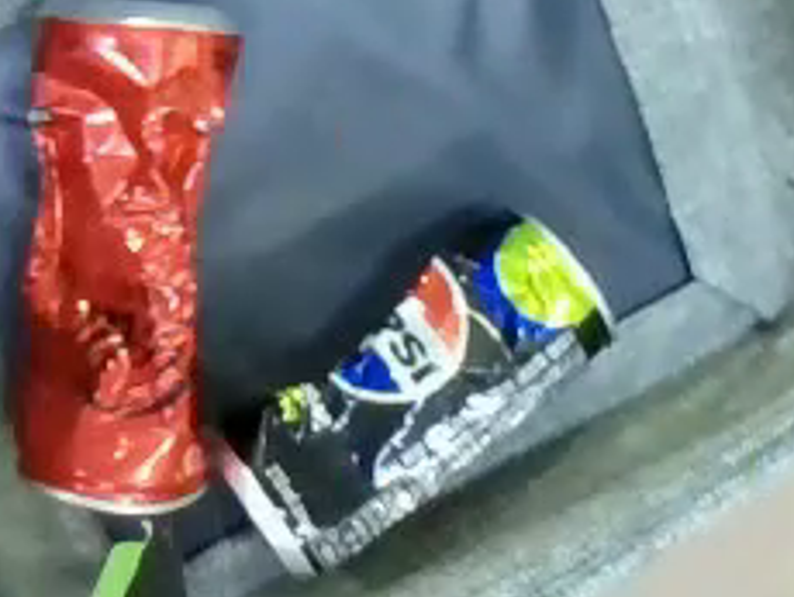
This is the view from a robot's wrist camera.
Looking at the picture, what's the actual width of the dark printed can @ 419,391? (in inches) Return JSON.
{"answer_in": 1.8}

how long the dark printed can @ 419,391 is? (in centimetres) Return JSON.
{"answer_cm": 11.4}

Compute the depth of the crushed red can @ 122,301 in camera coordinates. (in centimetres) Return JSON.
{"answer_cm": 29.3}

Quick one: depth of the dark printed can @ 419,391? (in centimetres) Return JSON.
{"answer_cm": 33.3}

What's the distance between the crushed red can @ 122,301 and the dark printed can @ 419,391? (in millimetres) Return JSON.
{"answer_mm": 85}

